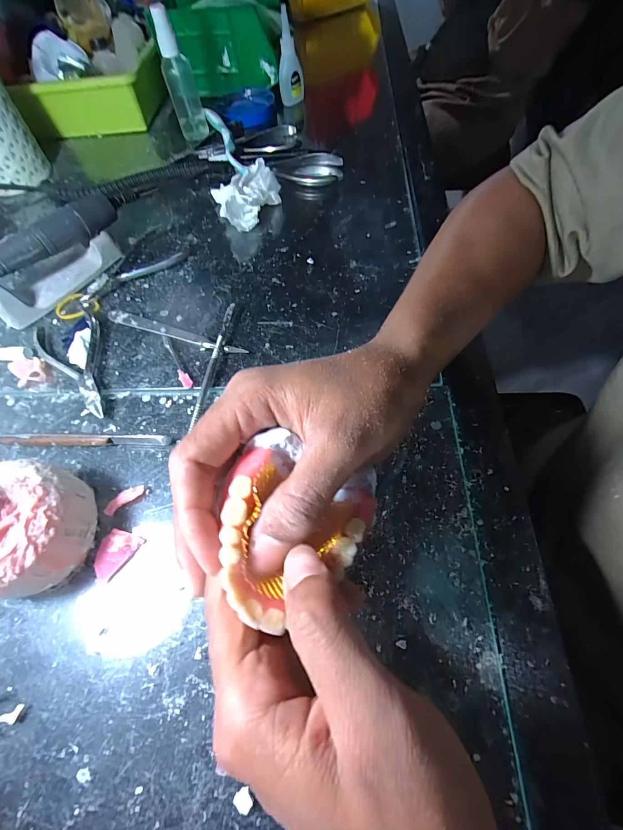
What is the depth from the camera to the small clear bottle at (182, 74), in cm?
41.4
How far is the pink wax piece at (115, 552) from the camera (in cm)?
21.2
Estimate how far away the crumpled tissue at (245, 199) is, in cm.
35.6
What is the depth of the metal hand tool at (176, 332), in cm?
29.7
